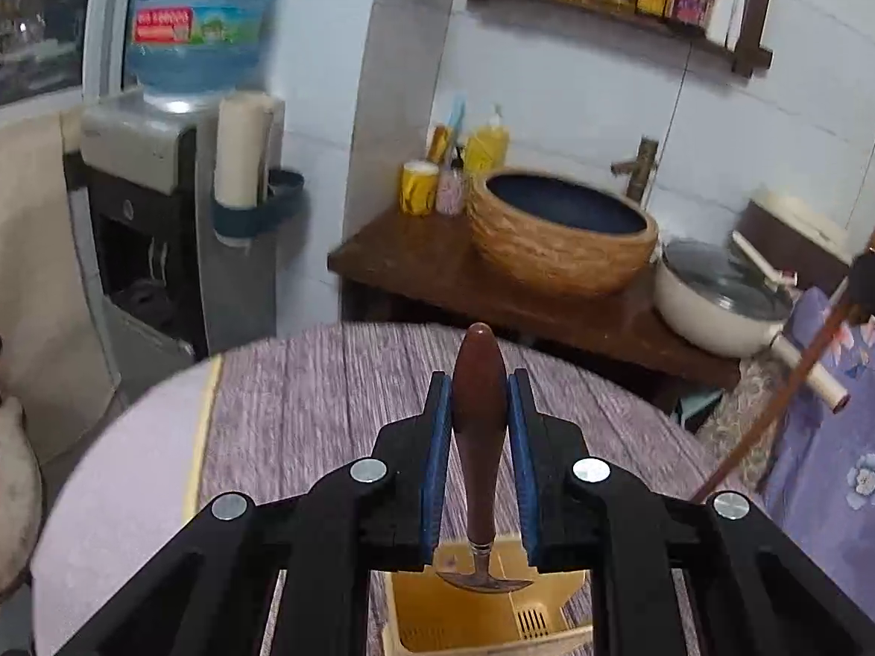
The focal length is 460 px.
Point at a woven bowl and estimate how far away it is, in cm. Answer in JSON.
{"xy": [563, 236], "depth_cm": 72.8}
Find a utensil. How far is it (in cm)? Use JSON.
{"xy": [481, 381], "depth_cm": 11.6}
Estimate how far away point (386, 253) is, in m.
0.857
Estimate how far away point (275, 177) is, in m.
0.769
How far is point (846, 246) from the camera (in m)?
0.816
